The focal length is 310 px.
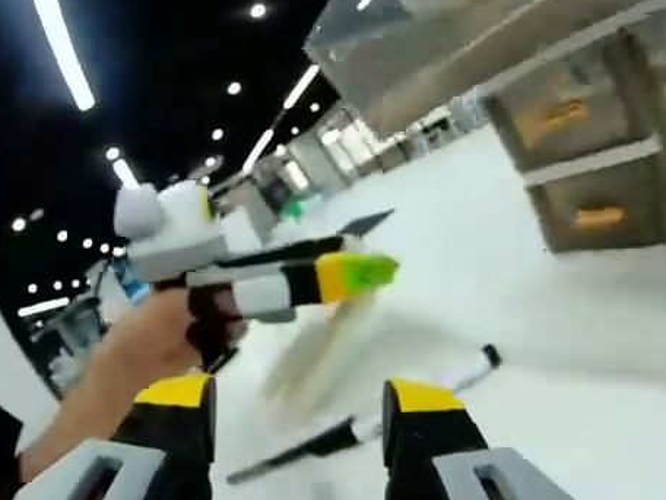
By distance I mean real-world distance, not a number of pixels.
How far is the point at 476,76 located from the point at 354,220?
2.589 ft

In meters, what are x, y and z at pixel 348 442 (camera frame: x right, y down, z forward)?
(0.012, 0.123, 0.171)

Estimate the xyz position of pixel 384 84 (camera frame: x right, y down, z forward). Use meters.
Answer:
(0.021, -0.063, 0.106)

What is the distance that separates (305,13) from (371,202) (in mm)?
3429

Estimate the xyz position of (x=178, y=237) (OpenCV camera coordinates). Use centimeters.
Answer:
(-10.4, -0.8, 19.3)

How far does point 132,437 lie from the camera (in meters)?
0.06

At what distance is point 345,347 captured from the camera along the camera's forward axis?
0.29 meters

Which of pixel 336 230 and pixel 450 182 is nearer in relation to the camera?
pixel 450 182

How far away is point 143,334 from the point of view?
177mm

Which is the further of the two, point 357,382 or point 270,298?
point 357,382

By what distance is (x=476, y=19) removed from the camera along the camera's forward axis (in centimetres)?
6.3

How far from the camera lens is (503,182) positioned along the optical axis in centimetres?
41.7

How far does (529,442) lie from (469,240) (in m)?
0.26

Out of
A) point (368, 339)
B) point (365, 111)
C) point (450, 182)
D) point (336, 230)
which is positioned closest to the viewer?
point (365, 111)

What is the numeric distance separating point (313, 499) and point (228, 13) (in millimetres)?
3361

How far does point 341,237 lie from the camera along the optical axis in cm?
28.9

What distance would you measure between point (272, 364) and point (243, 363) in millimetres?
73

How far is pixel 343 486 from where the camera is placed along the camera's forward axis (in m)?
0.14

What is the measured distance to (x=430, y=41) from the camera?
3.12 inches

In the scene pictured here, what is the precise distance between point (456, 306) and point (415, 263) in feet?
0.43

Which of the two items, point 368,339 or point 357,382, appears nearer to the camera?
point 357,382

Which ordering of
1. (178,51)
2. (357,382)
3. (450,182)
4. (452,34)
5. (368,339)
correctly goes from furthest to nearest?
(178,51)
(450,182)
(368,339)
(357,382)
(452,34)

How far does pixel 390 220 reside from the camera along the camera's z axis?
0.63 meters
